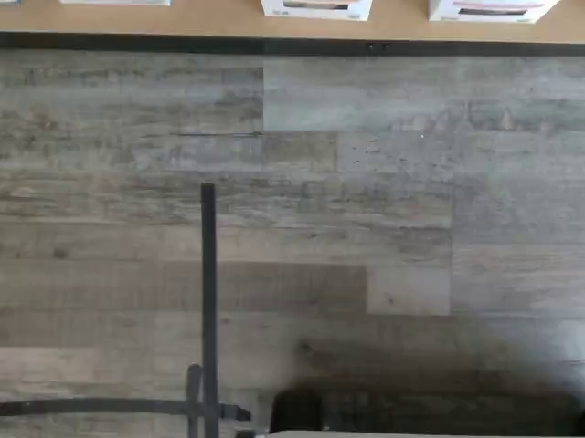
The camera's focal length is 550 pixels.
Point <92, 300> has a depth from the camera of 29.0in.
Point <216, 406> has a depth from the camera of 28.8in.
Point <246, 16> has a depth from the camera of 25.4in.
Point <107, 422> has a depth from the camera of 29.2in.
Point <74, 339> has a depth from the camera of 29.1in.
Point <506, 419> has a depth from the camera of 28.1in.
